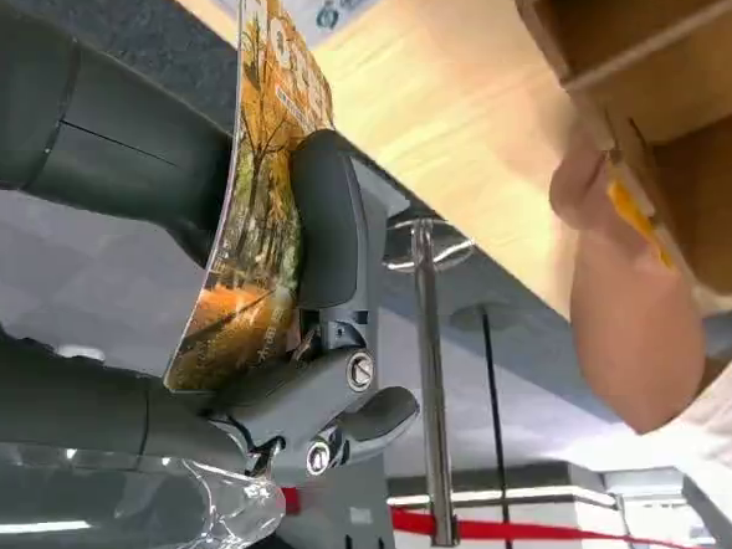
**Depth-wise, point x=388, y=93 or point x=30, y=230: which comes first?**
Point x=388, y=93.

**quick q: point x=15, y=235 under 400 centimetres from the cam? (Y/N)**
Y.

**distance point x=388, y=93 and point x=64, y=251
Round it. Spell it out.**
Two hundred two centimetres.

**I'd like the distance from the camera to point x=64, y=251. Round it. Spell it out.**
One hundred ninety-three centimetres.

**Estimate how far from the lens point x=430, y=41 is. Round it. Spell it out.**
Twenty-five centimetres.

